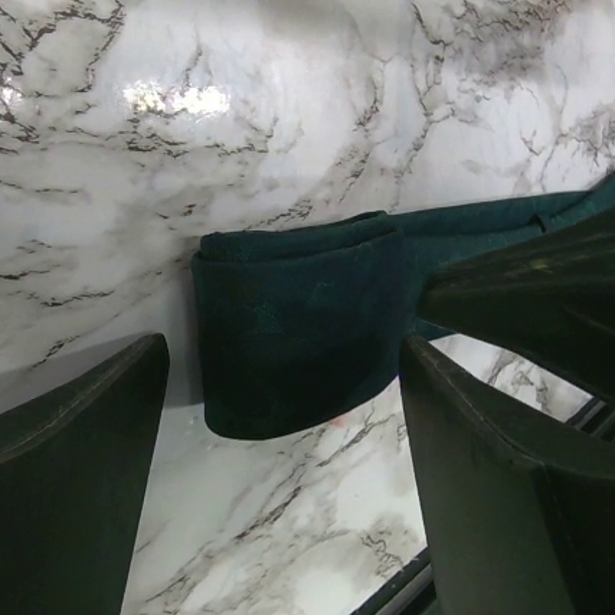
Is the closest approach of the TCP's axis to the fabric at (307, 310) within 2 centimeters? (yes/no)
Yes
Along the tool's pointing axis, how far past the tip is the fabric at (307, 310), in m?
The fabric at (307, 310): 0.012 meters.
